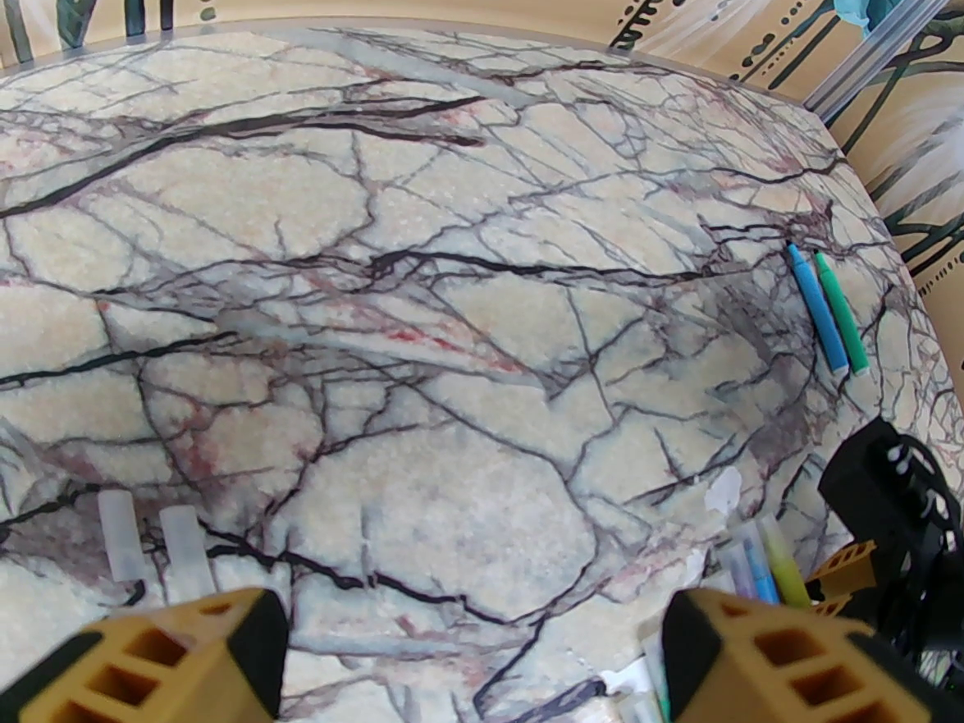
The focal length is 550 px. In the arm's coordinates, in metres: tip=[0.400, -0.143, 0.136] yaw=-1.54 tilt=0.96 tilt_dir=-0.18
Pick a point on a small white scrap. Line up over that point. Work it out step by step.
Small white scrap: pixel (121, 540)
Going straight down, the gripper lands at: (360, 600)
Gap right in the picture ~ -0.098 m
Gap up in the picture ~ 0.012 m
Picture right, in the arm's axes = (cos(yaw), sin(yaw)) = (cos(-1.54), sin(-1.54)) = (0.031, -1.000)
Picture up, in the arm's axes = (-sin(yaw), cos(yaw)) = (1.000, 0.031)
Move = gap right * picture right + gap up * picture up = -0.098 * (0.031, -1.000) + 0.012 * (1.000, 0.031) = (0.009, 0.098) m
New position = tip + move = (0.400, -0.143) + (0.009, 0.098) = (0.409, -0.045) m
Distance to move = sqrt(0.009**2 + 0.098**2) = 0.098 m
Already lined up (within 0.02 m)? 0.098 >= 0.02, so no
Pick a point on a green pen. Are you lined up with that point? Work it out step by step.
Green pen: pixel (840, 309)
Going straight down, the gripper lands at: (360, 600)
Gap right in the picture ~ 0.379 m
Gap up in the picture ~ 0.195 m
Picture right, in the arm's axes = (cos(yaw), sin(yaw)) = (cos(-1.54), sin(-1.54)) = (0.031, -1.000)
Picture up, in the arm's axes = (-sin(yaw), cos(yaw)) = (1.000, 0.031)
Move = gap right * picture right + gap up * picture up = 0.379 * (0.031, -1.000) + 0.195 * (1.000, 0.031) = (0.207, -0.373) m
New position = tip + move = (0.400, -0.143) + (0.207, -0.373) = (0.607, -0.516) m
Distance to move = sqrt(0.207**2 + (-0.373)**2) = 0.427 m
Lined up (within 0.02 m)? 0.427 >= 0.02, so no
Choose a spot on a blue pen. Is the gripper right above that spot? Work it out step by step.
Blue pen: pixel (833, 347)
Going straight down, the gripper lands at: (360, 600)
Gap right in the picture ~ 0.348 m
Gap up in the picture ~ 0.156 m
Picture right, in the arm's axes = (cos(yaw), sin(yaw)) = (cos(-1.54), sin(-1.54)) = (0.031, -1.000)
Picture up, in the arm's axes = (-sin(yaw), cos(yaw)) = (1.000, 0.031)
Move = gap right * picture right + gap up * picture up = 0.348 * (0.031, -1.000) + 0.156 * (1.000, 0.031) = (0.167, -0.343) m
New position = tip + move = (0.400, -0.143) + (0.167, -0.343) = (0.567, -0.486) m
Distance to move = sqrt(0.167**2 + (-0.343)**2) = 0.381 m
Lined up (within 0.02 m)? 0.381 >= 0.02, so no
